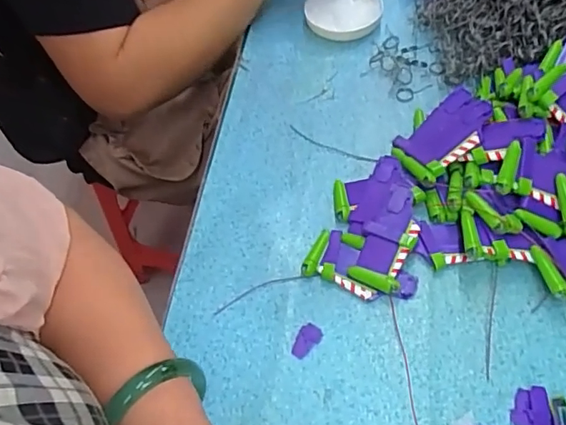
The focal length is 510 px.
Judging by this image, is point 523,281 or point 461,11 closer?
point 523,281

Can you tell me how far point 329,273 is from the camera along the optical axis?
0.427 m

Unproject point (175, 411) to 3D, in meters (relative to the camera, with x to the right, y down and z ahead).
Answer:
(-0.062, 0.115, 0.309)

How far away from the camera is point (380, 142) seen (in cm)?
49.6

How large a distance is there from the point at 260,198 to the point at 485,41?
0.929 ft

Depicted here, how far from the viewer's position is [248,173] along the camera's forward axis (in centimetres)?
50.0

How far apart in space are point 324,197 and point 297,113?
112mm

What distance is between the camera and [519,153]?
400mm

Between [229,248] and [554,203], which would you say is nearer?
[554,203]

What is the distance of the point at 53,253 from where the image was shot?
352 millimetres

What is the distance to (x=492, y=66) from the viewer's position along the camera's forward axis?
0.516m

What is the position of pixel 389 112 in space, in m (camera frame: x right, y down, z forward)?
(0.111, -0.104, 0.523)

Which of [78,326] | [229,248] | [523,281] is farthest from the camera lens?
[229,248]

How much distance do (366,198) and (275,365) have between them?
160mm

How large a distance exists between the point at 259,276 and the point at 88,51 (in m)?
0.310

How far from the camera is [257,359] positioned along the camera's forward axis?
1.328 feet

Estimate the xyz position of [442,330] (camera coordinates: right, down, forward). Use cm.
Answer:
(12.4, 9.1, 39.8)

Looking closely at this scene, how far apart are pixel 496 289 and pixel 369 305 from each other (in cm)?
10.3

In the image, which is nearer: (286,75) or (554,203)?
(554,203)

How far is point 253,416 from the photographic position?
15.03 inches

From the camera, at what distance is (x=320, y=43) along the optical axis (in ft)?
1.947

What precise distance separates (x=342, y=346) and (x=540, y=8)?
38.2cm

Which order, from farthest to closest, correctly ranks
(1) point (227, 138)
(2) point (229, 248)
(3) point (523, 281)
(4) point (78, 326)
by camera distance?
(1) point (227, 138), (2) point (229, 248), (3) point (523, 281), (4) point (78, 326)
